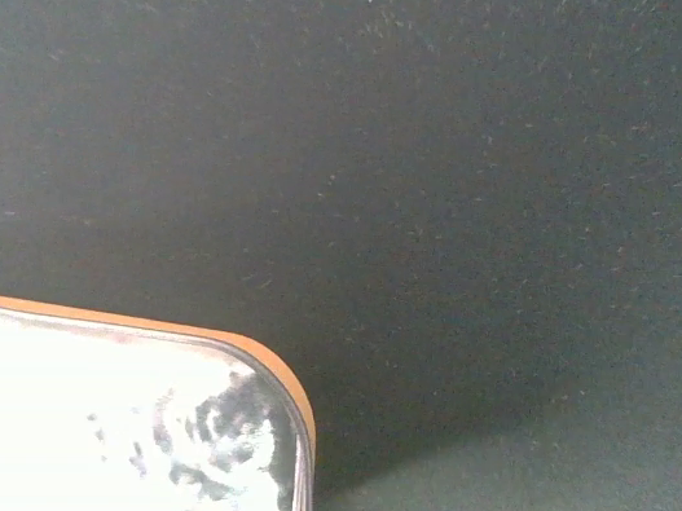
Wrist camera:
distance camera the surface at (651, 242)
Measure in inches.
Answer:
4.4 inches
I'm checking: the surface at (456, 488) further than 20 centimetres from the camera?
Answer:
no
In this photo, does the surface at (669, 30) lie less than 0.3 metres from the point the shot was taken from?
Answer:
yes
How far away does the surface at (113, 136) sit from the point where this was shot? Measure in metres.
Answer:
0.141 metres
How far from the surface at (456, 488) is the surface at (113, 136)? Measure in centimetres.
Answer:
11.6 centimetres
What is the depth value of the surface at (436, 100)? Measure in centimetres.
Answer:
12.3 centimetres
